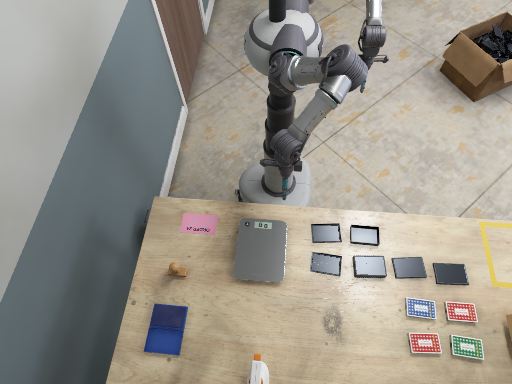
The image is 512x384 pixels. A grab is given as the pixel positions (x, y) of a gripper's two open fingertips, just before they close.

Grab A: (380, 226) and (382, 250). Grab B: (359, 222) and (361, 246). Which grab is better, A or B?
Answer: B

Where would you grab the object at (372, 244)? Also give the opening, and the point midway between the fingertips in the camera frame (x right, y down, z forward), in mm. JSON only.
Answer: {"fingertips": [[364, 222], [365, 247]], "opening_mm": 90, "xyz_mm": [375, 148, 1247]}

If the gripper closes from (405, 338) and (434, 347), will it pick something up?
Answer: No

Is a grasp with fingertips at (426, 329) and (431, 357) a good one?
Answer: Yes

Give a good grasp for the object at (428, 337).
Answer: [[422, 328], [427, 358]]

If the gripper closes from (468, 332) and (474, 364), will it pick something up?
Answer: Yes

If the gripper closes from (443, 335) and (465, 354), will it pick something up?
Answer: No

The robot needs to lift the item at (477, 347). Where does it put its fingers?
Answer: [[465, 332], [468, 362]]

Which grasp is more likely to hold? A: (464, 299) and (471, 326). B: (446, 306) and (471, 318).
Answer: A

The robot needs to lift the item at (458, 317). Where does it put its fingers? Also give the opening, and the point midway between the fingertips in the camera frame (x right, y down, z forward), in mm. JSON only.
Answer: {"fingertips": [[457, 299], [460, 325]], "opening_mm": 77, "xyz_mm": [627, 371, 1116]}

